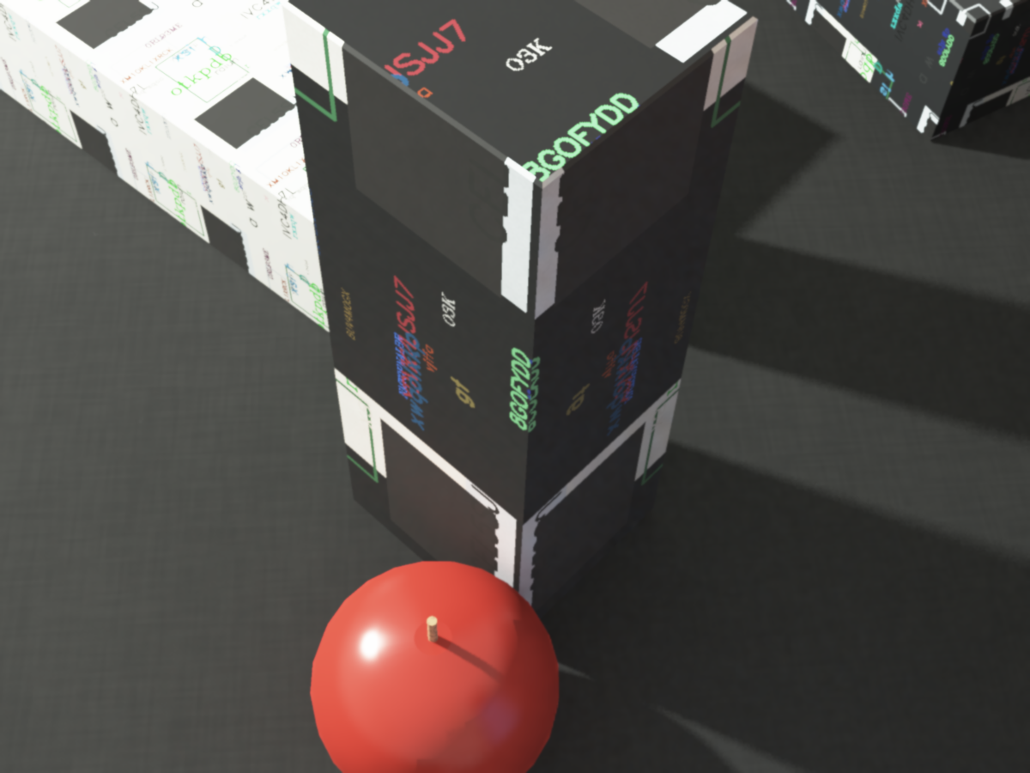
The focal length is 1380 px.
Query: Say which is more distant from the camera: the point at (615, 279) or the point at (741, 231). Tell me briefly.
Result: I think the point at (741, 231).
Query: depth of the box seen at (512, 257)
[inches] Roughly is fine. Tell me briefly.
Result: It's 11 inches away.
Query: distance the point at (317, 266) and the box seen at (512, 257)
[inches] Roughly is fine. Tell me briefly.
Result: Estimated: 8 inches.
